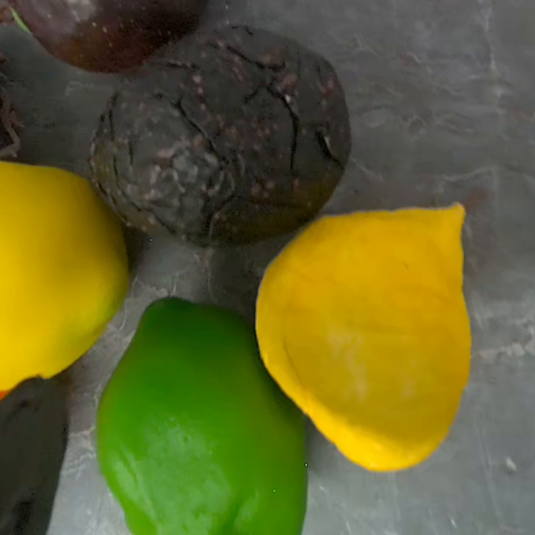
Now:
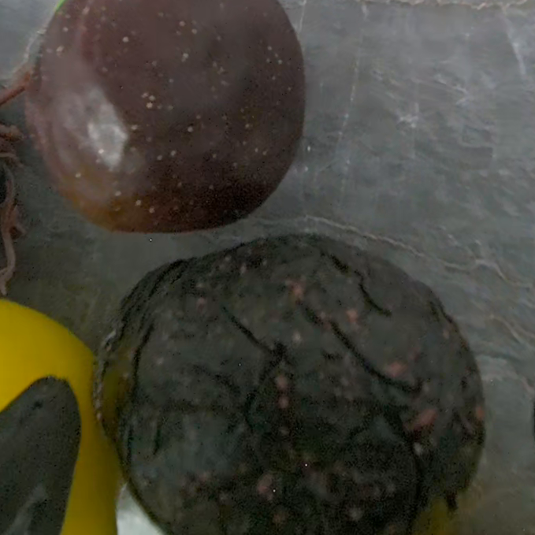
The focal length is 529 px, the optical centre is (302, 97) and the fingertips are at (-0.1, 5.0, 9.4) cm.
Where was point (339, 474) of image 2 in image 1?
[242, 127]
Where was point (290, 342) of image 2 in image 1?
[199, 58]
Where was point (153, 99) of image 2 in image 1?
out of view
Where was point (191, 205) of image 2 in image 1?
[132, 23]
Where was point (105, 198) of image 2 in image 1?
[71, 27]
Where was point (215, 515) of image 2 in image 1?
[173, 173]
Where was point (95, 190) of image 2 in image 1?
[63, 23]
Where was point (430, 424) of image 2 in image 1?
[293, 83]
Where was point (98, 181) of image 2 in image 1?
[63, 15]
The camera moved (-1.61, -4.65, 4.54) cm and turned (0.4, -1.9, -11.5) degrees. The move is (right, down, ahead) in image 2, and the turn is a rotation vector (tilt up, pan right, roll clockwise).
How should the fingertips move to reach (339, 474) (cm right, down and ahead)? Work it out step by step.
Same point in image 1: (242, 127)
Lens distortion: small
Corrected for the turn = (242, 127) rotated by (-0.4, 1.9, 11.5) degrees = (254, 120)
Disparity in y = 120 - 474 = -354 px
Pixels from centre = 120 - 97 = 23 px
Depth = (focal length * move down - pixels from centre * move ahead) / disparity = (529 * (-4.65) - 23 * 4.54) / (-354) = (-2459.85 - 104.42) / (-354) = -2564.27 / (-354) = 7.2 cm
Right of the camera ~ 0.5 cm
Down from the camera ~ 4.8 cm
Offset = (right, down, depth) - fingertips = (0.5, 4.8, 7.2) - (-0.1, 5.0, 9.4) = (0.6, -0.2, -2.2) cm
Is that point where the fingertips would close? maybe
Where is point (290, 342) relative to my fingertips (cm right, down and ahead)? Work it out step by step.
Same point in image 1: (199, 58)
Lens distortion: small
Corrected for the turn = (199, 58) rotated by (-0.4, 1.9, 11.5) degrees = (226, 44)
Disparity in y = 44 - 342 = -298 px
Pixels from centre = 44 - 97 = -53 px
Depth = (focal length * move down - pixels from centre * move ahead) / disparity = (529 * (-4.65) - (-53) * 4.54) / (-298) = (-2459.85 - (-240.62)) / (-298) = -2219.23 / (-298) = 7.4 cm
Right of the camera ~ -0.2 cm
Down from the camera ~ 3.2 cm
Offset = (right, down, depth) - fingertips = (-0.2, 3.2, 7.4) - (-0.1, 5.0, 9.4) = (-0.1, -1.8, -2.0) cm
Is that point where the fingertips would close? no
